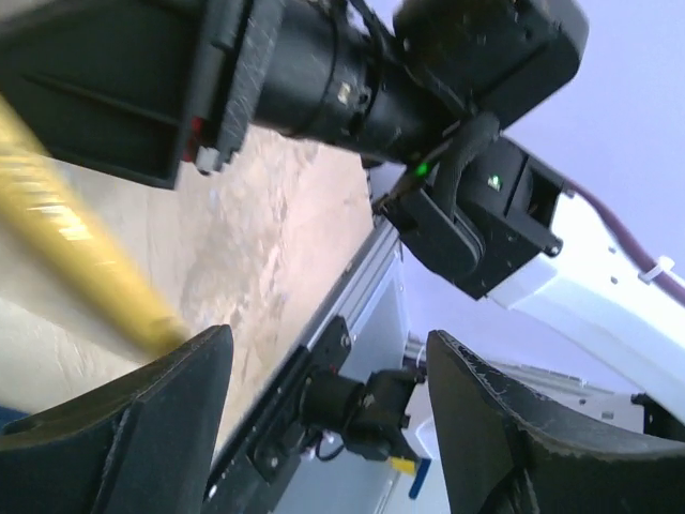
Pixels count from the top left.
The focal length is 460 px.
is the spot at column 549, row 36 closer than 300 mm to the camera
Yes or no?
yes

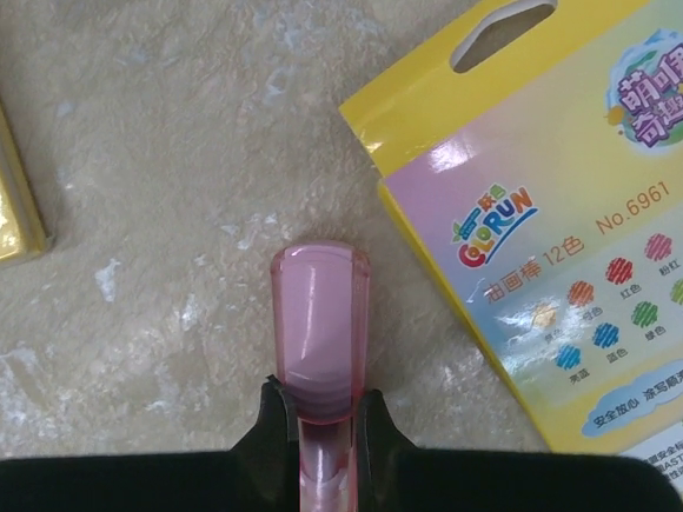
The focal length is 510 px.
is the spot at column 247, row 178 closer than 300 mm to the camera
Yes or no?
yes

